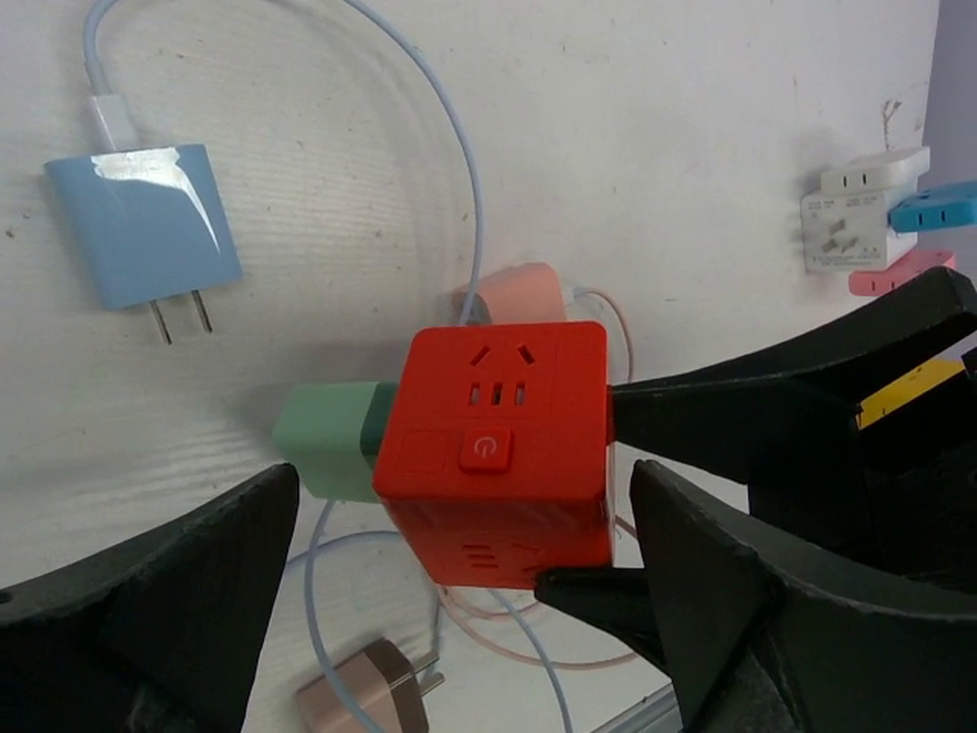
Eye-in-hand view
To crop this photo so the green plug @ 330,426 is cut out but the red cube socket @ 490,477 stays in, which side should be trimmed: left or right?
Left.
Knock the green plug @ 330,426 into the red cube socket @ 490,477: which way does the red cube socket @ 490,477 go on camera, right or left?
Right.
